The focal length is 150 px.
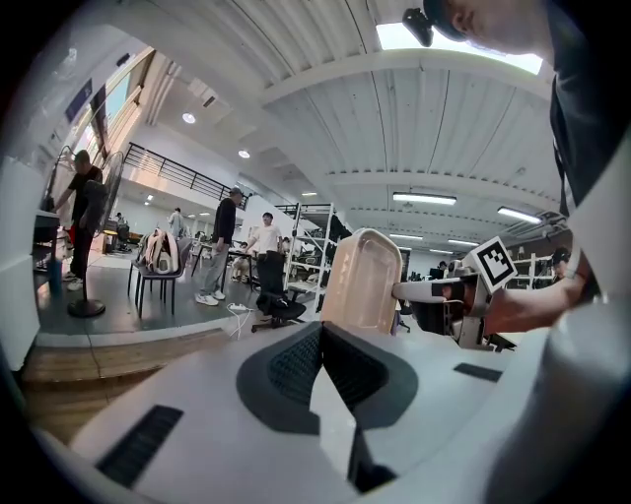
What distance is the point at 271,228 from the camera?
281.8 cm

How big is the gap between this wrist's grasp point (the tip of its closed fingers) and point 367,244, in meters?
0.12

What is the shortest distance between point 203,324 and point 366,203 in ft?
13.35

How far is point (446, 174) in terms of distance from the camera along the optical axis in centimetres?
192.4

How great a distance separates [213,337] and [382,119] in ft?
9.93

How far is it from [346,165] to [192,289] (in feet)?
11.10

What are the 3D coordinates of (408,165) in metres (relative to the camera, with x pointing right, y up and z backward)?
(1.482, 1.389, -2.075)

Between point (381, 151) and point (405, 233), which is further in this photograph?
point (405, 233)

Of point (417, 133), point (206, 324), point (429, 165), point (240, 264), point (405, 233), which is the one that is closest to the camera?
point (206, 324)

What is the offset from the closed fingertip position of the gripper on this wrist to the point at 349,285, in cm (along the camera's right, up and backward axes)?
(2.8, 0.9, -6.3)

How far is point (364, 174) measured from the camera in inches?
102.03

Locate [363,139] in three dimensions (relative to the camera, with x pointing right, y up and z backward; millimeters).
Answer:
(624, 1576, -1803)

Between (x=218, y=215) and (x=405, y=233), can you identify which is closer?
(x=218, y=215)

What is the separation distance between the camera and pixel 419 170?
6.876 ft

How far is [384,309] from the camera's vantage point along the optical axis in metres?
0.21

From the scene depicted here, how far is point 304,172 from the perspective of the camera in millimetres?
2466

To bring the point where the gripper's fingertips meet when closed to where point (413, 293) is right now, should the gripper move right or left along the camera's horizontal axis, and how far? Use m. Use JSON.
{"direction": "right", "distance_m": 0.134}

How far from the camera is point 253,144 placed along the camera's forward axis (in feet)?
16.29

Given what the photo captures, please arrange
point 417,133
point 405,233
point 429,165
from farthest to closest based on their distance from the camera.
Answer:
point 405,233 → point 429,165 → point 417,133

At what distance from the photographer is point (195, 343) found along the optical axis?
95.5 centimetres

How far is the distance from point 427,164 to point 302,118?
201.8 cm

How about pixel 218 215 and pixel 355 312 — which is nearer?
pixel 355 312

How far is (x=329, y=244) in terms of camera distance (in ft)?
7.20

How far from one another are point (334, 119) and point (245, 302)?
2.85 meters

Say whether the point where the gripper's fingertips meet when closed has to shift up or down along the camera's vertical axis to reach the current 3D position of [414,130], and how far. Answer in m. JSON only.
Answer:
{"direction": "up", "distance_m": 1.550}

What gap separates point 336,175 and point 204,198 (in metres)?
5.45

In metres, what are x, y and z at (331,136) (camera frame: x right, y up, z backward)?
(0.176, 1.647, -1.861)
